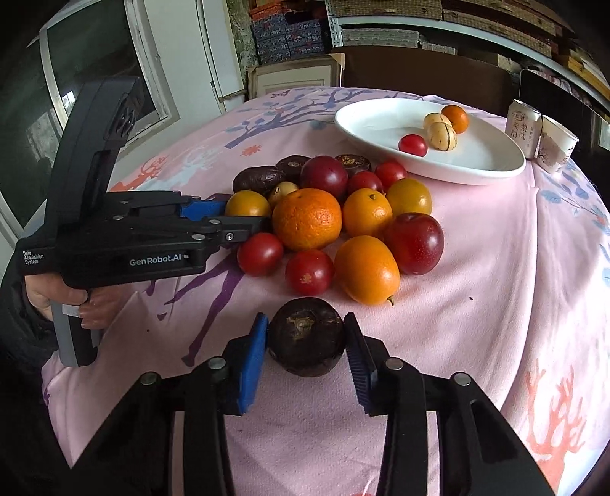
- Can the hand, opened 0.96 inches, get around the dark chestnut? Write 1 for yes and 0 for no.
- 0
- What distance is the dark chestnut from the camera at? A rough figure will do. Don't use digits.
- four inches
